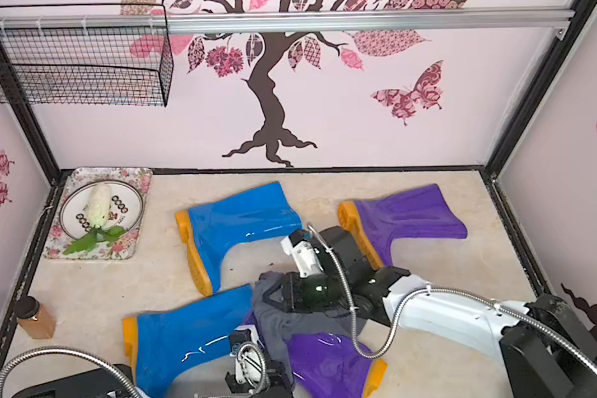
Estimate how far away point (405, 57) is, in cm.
104.1
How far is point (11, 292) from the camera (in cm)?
105.8
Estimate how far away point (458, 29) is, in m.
0.996
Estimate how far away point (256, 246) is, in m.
1.055
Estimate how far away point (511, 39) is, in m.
1.022
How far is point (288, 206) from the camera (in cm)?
114.7
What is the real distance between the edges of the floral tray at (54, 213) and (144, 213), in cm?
21.5
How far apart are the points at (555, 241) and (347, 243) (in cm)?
73.3
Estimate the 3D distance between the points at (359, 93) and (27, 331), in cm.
89.3
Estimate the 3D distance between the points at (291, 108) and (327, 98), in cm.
9.2
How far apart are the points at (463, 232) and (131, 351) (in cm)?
78.0
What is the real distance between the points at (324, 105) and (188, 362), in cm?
68.2
